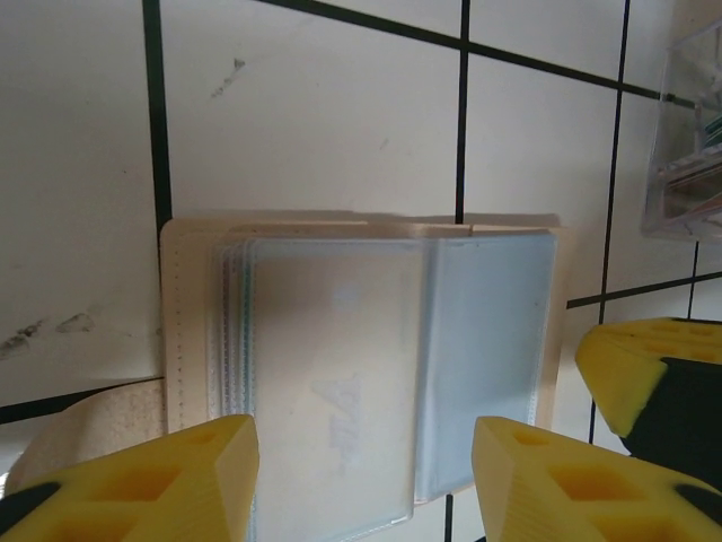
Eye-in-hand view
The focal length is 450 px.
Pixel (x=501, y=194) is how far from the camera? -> 17 centimeters
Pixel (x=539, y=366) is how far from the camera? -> 19 centimeters
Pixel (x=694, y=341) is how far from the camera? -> 16 centimeters
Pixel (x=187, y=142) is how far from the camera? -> 11 centimeters
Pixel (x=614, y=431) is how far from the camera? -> 16 centimeters
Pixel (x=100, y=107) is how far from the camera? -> 10 centimeters
